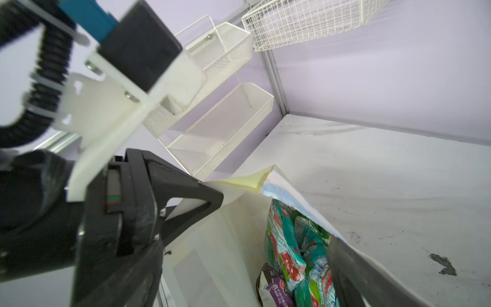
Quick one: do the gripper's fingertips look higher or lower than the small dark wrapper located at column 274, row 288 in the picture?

In the picture, the gripper's fingertips appear higher than the small dark wrapper located at column 274, row 288.

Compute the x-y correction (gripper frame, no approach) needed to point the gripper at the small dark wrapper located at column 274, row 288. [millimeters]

The gripper should go 45 mm right and 180 mm down.

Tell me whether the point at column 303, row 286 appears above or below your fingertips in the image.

In the image, the point at column 303, row 286 is below the fingertips.

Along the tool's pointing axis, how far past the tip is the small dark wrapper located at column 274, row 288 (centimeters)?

6.8 cm in the pointing direction.

